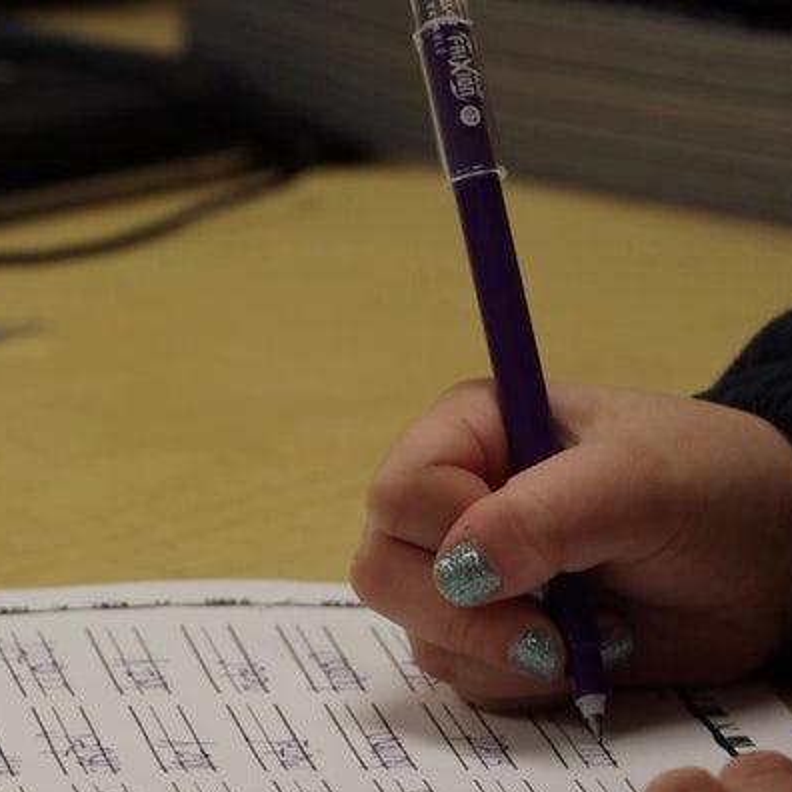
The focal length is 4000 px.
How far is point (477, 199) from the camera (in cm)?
70.0
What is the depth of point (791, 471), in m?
0.71
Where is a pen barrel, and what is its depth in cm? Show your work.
Position in the image: (507, 323)
Edge pixels: (475, 179), (535, 463)
Apparent span = √((535 − 475)² + (463 − 179)²) = 290 px
Real span ≈ 5.1 cm
Depth = focal length × real span ÷ apparent span = 4000 × 5.1 ÷ 290 = 70.3 cm
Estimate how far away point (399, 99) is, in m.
1.11
